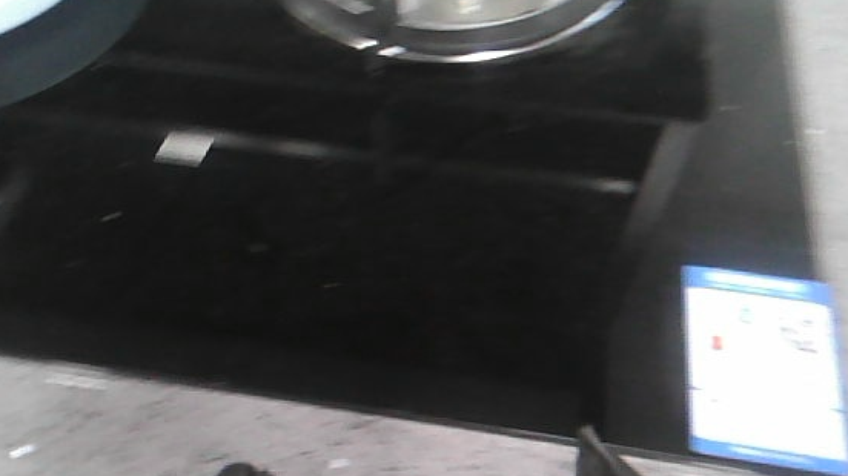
### Checking: how far is the blue-and-white label from my camera right now?
9.6 in.

### Verify: width of the blue-and-white label > 0.97 in? (yes/no)
Yes.

